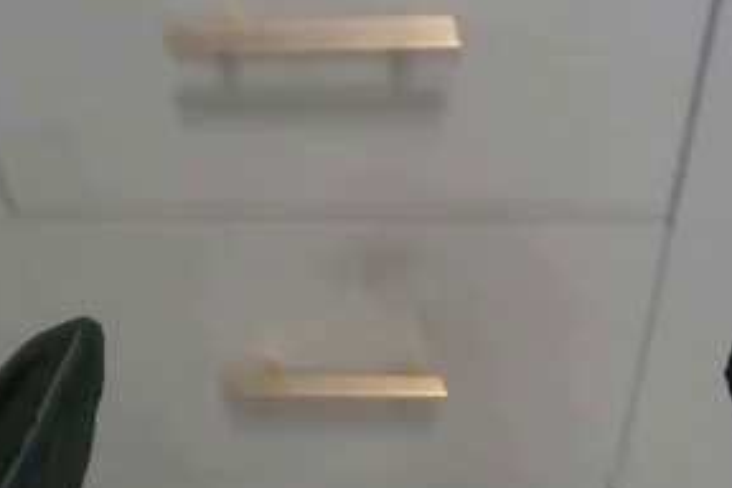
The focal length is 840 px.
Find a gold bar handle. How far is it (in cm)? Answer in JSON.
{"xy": [222, 39], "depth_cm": 39.6}
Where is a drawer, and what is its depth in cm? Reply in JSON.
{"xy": [522, 128], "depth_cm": 41.7}
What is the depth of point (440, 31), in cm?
38.5
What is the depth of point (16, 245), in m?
0.480
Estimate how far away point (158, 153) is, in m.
0.438
